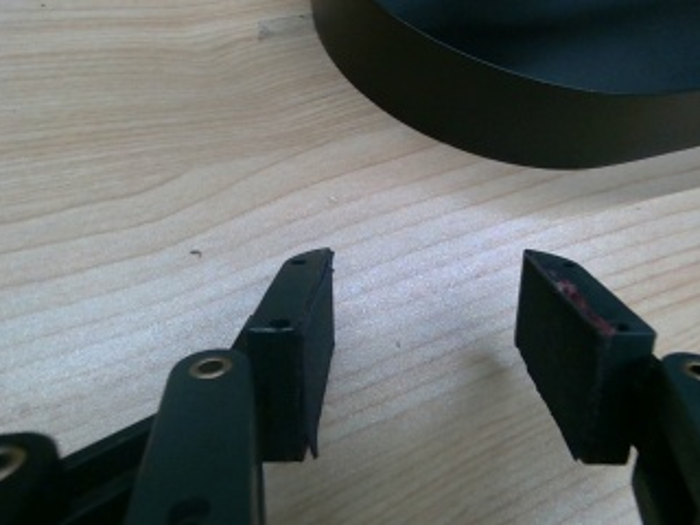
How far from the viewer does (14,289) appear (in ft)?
0.358

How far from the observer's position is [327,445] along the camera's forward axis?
0.321ft

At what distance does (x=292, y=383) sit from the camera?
7.1 cm

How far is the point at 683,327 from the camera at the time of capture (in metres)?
0.118

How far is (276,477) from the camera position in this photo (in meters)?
0.094

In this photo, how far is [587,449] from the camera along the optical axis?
2.79 inches

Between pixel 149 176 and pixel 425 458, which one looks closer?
pixel 425 458

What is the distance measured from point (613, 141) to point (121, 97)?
143 millimetres

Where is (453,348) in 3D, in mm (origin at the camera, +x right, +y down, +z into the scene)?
(25, 20, 110)

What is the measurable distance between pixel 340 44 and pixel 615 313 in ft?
0.386

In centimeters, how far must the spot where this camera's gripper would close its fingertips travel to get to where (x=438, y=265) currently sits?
1.2

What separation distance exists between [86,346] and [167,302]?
1.8cm

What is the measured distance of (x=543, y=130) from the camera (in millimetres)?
127

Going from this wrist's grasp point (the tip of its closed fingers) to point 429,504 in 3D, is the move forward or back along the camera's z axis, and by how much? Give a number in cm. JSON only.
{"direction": "back", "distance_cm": 1.8}

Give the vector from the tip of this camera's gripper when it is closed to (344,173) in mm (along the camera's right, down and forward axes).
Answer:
(-19, -31, 22)

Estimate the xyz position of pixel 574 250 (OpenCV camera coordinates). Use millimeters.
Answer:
(62, -3, 127)

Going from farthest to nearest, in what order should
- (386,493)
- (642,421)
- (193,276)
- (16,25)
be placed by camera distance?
(16,25) → (193,276) → (386,493) → (642,421)

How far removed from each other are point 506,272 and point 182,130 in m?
0.098

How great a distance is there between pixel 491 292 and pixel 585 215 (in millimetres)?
42

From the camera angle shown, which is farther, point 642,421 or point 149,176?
point 149,176

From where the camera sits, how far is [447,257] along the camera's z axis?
0.402 ft

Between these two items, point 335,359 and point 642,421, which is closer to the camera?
point 642,421

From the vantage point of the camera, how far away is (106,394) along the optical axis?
0.099 meters

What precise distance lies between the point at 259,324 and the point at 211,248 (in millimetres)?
54

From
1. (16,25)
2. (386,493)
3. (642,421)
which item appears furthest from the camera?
(16,25)

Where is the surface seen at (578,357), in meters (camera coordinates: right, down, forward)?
(0.035, 0.015, 0.071)

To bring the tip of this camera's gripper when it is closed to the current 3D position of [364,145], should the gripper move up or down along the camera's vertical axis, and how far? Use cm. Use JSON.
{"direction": "up", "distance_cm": 4.1}
